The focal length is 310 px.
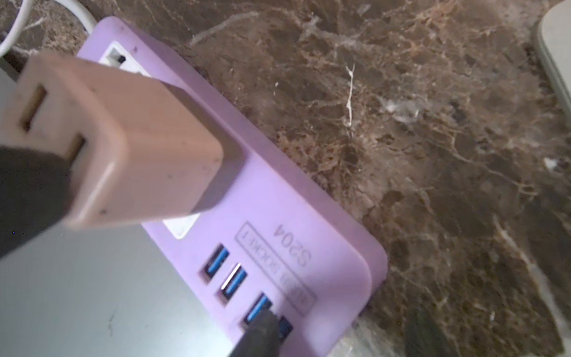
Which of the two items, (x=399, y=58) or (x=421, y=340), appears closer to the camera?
(x=421, y=340)

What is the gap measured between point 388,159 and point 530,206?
0.173 ft

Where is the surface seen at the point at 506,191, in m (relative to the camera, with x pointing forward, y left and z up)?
(0.102, -0.080, -0.005)

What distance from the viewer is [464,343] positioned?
0.11m

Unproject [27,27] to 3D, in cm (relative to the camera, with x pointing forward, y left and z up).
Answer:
(23.0, 16.4, 9.3)

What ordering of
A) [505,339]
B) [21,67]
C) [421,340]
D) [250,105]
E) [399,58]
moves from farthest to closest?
[21,67] → [250,105] → [399,58] → [505,339] → [421,340]

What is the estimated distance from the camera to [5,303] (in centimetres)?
18.8

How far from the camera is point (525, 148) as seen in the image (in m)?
0.10

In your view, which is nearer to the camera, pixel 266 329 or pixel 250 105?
pixel 266 329

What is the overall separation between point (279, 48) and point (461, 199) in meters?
0.10

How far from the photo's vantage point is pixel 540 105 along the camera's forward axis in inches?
3.86

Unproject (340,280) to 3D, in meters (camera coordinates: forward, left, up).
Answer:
(0.097, -0.018, -0.029)

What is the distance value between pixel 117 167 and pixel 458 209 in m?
0.11

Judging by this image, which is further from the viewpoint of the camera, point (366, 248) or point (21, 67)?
point (21, 67)

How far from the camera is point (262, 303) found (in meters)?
0.11

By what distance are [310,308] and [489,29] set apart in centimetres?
11.6

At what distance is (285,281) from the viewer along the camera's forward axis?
0.10 meters

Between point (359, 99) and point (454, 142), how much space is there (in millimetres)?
42

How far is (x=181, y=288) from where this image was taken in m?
0.14

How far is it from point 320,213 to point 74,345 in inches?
5.26

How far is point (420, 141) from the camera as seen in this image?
117mm

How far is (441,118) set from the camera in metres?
0.11

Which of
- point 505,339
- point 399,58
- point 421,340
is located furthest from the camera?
point 399,58
